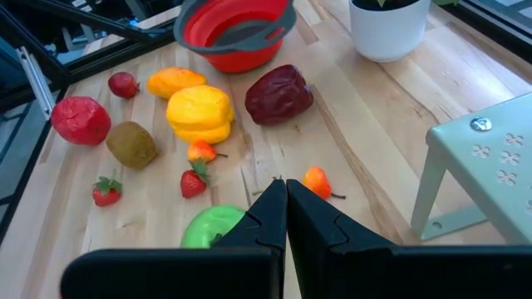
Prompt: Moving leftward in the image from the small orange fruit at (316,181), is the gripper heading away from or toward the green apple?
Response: toward

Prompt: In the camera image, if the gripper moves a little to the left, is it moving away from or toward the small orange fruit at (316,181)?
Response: away from

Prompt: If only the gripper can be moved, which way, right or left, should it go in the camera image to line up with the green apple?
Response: left

